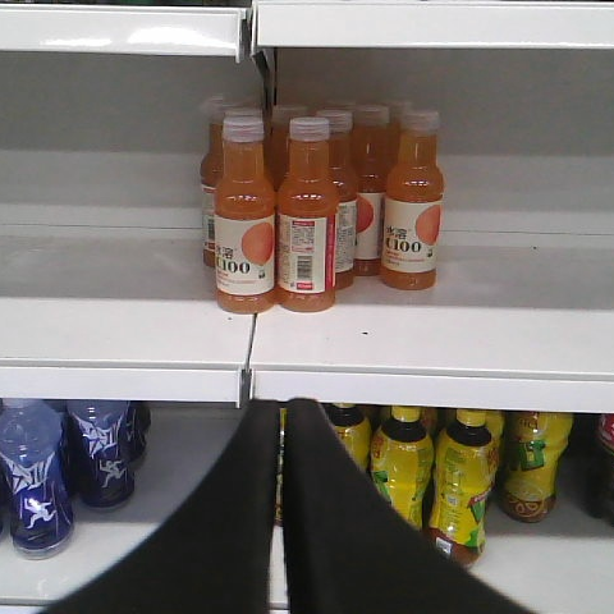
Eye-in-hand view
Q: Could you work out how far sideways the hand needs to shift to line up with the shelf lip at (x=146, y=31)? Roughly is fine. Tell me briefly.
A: Should be 91 mm left.
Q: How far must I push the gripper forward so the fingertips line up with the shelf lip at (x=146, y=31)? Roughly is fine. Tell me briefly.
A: About 385 mm along the axis.
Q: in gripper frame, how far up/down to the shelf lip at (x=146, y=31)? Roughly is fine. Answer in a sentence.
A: It's 78 mm up in the gripper's frame.
